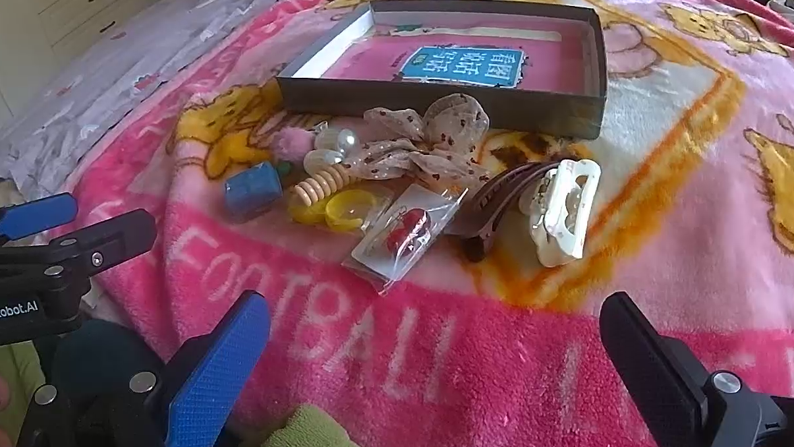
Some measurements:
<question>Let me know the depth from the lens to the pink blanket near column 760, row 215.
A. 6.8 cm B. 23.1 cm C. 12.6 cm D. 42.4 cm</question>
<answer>B</answer>
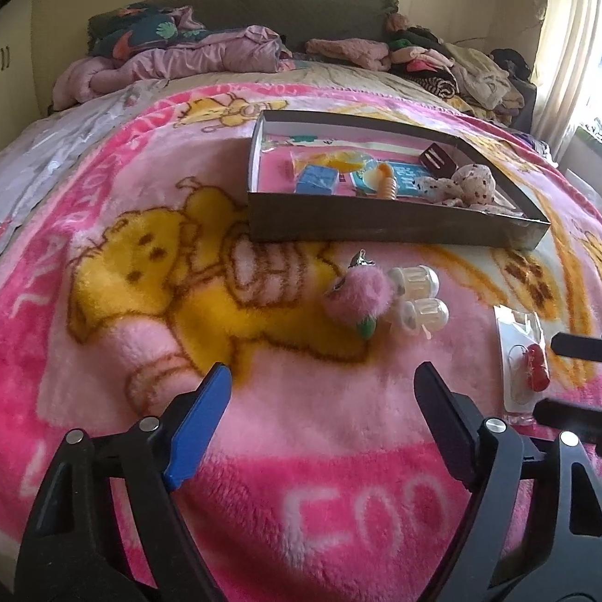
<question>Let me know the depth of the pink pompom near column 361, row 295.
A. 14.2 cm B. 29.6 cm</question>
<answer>A</answer>
